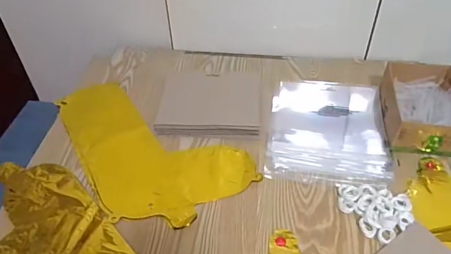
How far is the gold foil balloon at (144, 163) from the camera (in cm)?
67.7
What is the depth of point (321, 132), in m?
0.702
